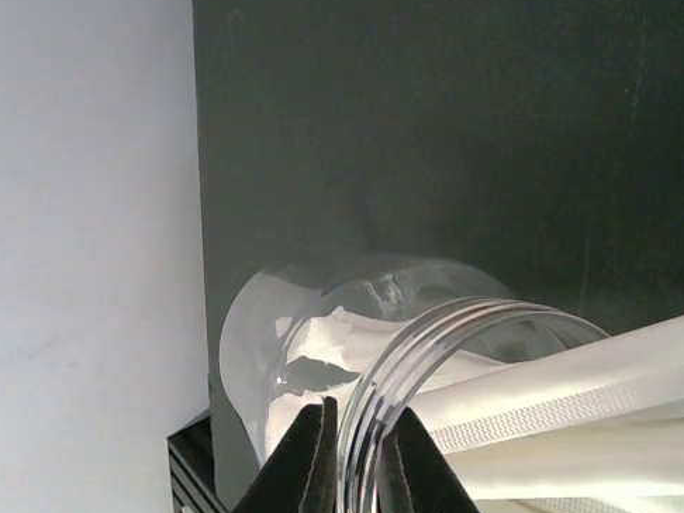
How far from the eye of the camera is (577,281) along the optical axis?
0.156 meters

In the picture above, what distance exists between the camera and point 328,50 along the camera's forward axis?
0.663 ft

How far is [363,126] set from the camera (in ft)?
0.658

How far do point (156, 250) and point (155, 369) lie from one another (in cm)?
10.8

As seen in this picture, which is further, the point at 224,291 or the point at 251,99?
the point at 224,291

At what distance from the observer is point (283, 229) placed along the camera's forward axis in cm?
25.9

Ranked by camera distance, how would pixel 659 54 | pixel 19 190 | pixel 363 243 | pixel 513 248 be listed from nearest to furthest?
pixel 659 54 → pixel 513 248 → pixel 363 243 → pixel 19 190

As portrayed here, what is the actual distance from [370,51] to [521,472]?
138 millimetres

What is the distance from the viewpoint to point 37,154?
31.1cm

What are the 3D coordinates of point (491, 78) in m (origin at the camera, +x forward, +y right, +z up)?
(0.157, 0.043, 0.051)

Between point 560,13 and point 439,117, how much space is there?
0.048m

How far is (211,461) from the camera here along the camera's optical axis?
466mm

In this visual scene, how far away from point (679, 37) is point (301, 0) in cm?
13.4

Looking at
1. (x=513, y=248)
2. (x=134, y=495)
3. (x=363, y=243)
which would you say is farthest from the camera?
(x=134, y=495)

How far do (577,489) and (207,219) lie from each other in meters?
0.240

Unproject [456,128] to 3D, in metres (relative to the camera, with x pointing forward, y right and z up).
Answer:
(0.171, 0.036, 0.040)

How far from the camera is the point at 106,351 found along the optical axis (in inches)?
15.86

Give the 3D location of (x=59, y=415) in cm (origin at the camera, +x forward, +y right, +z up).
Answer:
(39.9, -20.1, -11.3)

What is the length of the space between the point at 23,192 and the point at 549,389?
307 millimetres

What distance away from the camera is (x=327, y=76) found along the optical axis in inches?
8.15

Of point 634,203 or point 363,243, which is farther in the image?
point 363,243

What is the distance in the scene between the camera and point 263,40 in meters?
0.229

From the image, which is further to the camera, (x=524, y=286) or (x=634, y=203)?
(x=524, y=286)
